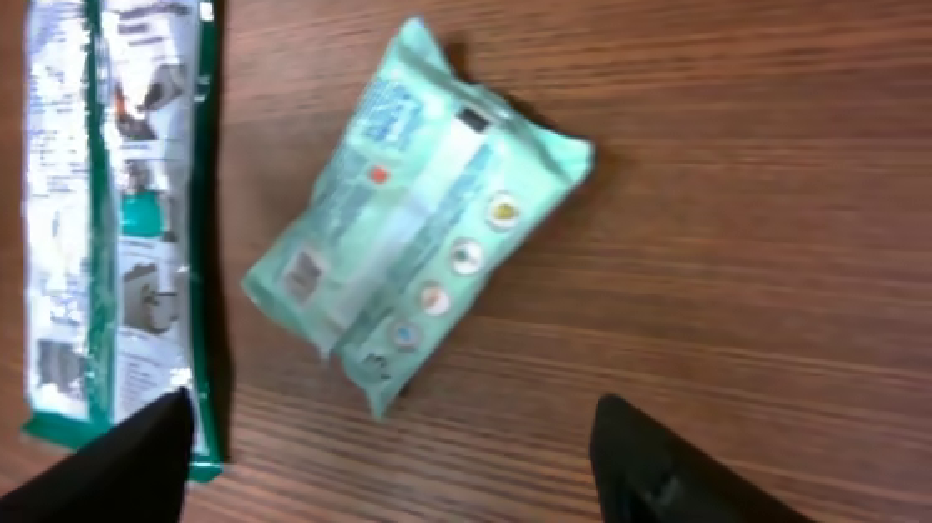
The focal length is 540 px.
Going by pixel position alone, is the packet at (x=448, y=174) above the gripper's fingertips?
yes
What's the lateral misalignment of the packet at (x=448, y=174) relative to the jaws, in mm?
right by 18
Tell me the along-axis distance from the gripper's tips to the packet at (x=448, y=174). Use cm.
9.7
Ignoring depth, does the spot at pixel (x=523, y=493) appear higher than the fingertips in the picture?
no
